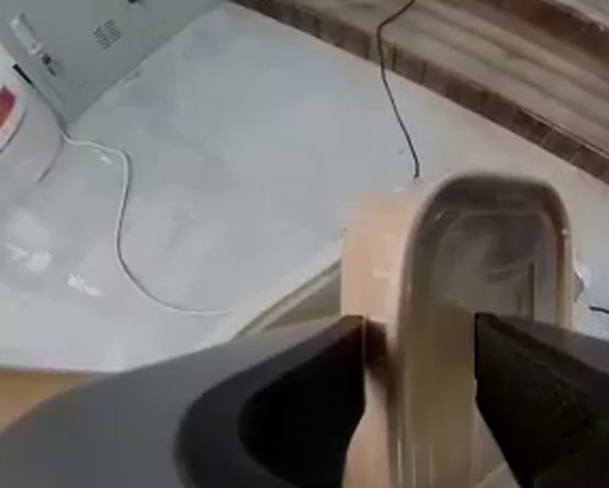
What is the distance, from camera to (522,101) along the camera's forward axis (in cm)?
55.3

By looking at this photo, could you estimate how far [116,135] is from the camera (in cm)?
86.1

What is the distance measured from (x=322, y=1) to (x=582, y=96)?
0.76m

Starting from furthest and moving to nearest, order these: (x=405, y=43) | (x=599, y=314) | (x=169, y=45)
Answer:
(x=169, y=45) → (x=405, y=43) → (x=599, y=314)

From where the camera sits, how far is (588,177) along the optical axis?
57.2cm

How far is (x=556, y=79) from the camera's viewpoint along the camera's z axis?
1.796 feet

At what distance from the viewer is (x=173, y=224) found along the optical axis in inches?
29.40

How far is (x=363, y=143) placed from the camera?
0.71m

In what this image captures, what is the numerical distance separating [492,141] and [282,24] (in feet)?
2.42

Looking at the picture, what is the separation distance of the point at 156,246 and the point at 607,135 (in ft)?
3.47

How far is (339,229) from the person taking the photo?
66.9 cm

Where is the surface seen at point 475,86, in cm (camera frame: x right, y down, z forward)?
(37.6, -35.3, 59.7)

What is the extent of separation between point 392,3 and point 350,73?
9.56 inches

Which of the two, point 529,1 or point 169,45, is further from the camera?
point 169,45

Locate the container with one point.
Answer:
[480,248]

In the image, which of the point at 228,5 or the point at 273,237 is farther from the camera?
the point at 228,5

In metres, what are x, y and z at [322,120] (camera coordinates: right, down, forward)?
(0.034, -0.295, 0.753)

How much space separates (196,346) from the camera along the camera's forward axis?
659mm
